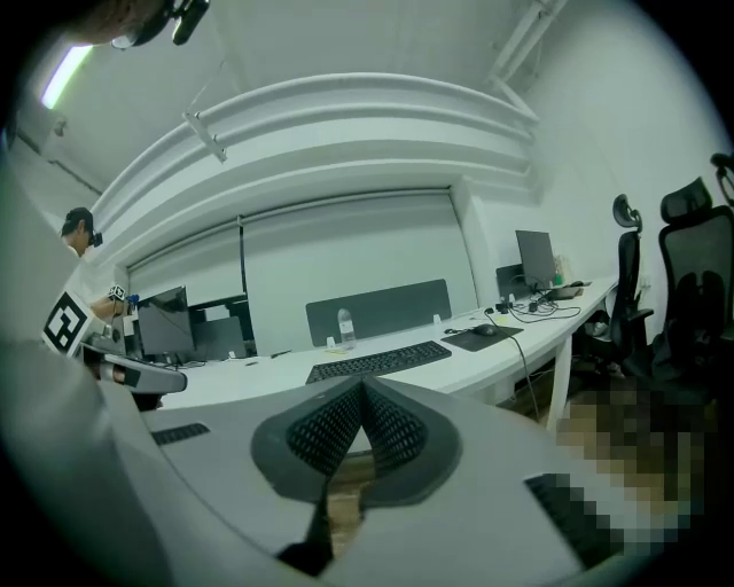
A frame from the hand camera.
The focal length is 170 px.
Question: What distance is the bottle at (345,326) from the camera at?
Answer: That's 78.6 centimeters.

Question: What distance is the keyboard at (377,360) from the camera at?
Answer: That's 53.7 centimeters.

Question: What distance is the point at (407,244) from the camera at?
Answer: That's 125.3 centimeters.

